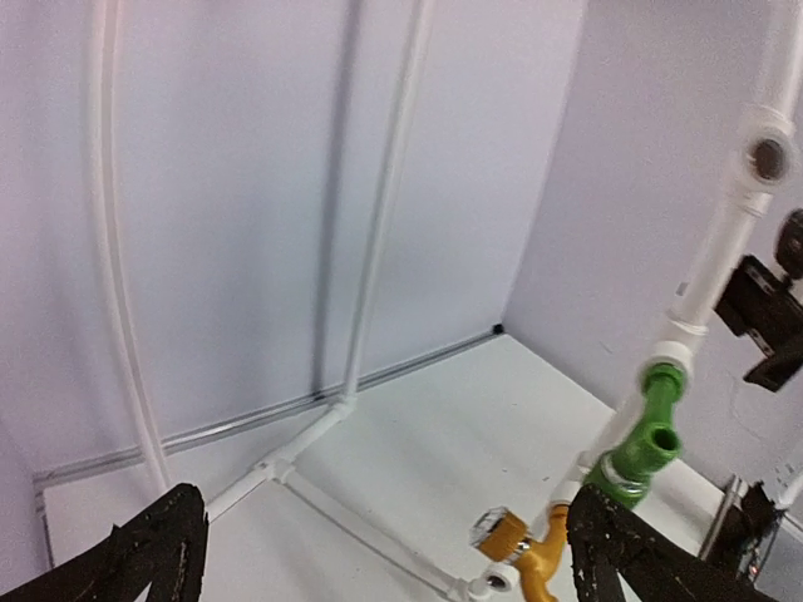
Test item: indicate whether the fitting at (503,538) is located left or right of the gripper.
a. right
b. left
a.
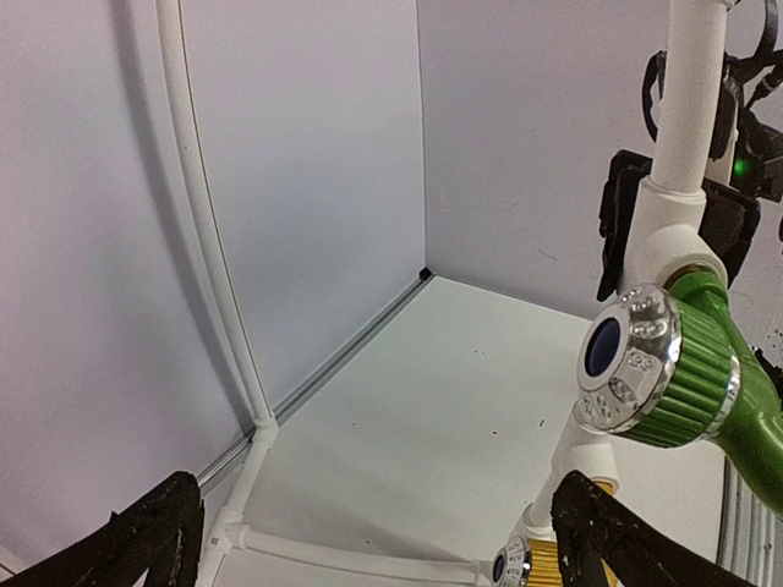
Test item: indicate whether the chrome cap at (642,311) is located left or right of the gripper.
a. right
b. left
a.
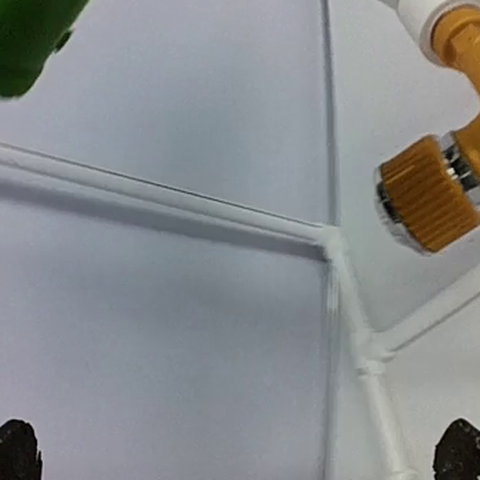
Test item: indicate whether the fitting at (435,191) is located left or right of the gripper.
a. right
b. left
a.
